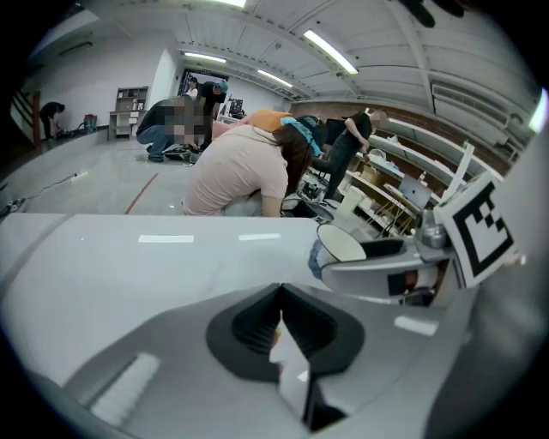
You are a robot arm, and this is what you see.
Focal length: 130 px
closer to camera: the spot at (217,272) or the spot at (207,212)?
the spot at (217,272)

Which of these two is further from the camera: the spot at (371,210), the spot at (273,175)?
the spot at (371,210)

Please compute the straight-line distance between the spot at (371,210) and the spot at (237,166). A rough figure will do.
2.40 m

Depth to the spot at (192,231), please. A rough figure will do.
0.20 m

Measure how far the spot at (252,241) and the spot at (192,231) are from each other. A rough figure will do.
0.11 m

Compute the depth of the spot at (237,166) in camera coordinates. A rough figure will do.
0.39 m

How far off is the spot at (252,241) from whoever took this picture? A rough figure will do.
0.23 m

